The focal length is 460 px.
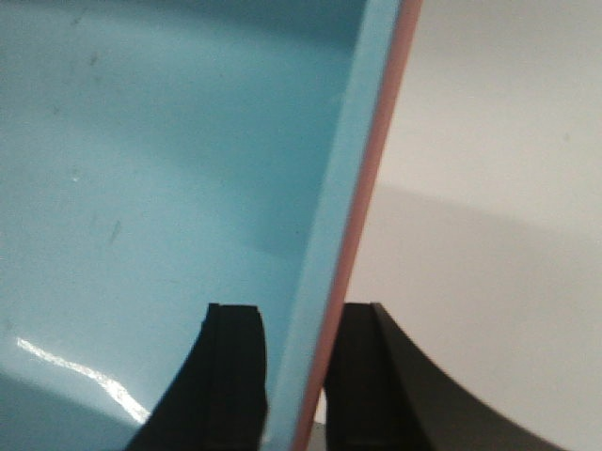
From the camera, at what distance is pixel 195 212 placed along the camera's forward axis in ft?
0.62

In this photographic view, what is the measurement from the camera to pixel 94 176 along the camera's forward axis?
19.7cm

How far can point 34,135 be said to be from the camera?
204 mm

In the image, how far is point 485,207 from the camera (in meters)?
0.31

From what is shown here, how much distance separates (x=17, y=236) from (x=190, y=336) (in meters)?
0.09

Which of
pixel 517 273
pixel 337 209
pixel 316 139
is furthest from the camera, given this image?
pixel 517 273

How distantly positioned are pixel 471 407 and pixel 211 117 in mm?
148

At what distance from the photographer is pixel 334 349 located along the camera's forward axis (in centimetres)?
9.1

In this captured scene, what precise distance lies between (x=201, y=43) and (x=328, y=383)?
0.15 metres

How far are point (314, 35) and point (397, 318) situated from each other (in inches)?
7.51

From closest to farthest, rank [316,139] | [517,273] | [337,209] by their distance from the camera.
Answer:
[337,209]
[316,139]
[517,273]

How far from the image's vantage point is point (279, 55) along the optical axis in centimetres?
18.0

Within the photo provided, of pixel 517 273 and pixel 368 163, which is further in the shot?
pixel 517 273

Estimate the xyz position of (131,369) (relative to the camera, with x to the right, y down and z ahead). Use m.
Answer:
(-0.069, 0.065, 0.190)

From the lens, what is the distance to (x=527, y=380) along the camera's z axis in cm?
27.7

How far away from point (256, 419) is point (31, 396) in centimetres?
17.3

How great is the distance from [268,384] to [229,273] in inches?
1.94

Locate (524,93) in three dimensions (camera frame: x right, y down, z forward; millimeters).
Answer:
(149, -78, 313)

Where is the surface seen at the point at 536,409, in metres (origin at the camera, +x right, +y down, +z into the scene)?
(0.137, 0.116, 0.272)

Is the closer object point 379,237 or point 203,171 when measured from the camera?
point 203,171

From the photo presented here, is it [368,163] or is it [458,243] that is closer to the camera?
[368,163]

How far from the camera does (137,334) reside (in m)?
0.19

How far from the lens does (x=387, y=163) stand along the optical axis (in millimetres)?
327
